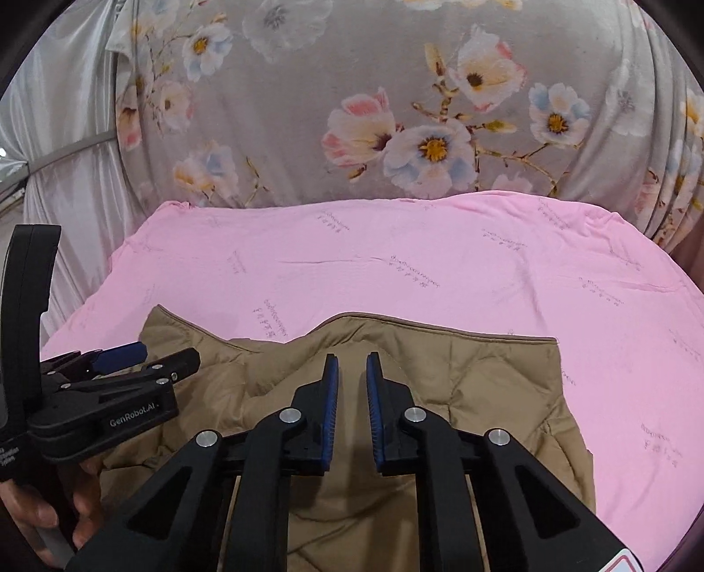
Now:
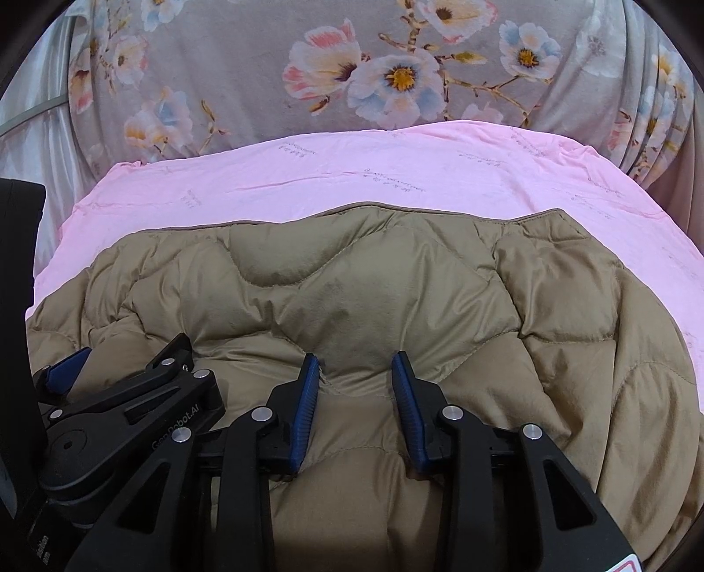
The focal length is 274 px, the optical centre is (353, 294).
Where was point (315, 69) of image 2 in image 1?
[352, 138]
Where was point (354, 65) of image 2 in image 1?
[389, 135]
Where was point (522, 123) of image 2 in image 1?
[550, 192]
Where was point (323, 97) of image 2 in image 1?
[360, 165]
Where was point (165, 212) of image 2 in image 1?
[212, 271]
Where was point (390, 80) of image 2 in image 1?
[424, 151]
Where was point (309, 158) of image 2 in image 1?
[343, 235]
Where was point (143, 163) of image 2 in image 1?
[192, 205]
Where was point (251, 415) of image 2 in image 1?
on the gripper
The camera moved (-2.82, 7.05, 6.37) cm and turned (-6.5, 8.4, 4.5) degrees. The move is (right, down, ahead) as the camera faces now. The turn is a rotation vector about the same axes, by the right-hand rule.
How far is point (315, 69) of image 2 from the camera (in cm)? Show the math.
In image 1: (352, 138)
Lens distortion: too large to triangulate
Depth: about 42.6 cm
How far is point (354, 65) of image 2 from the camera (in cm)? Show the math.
In image 1: (389, 135)
Lens distortion: too large to triangulate
Depth: about 41.9 cm
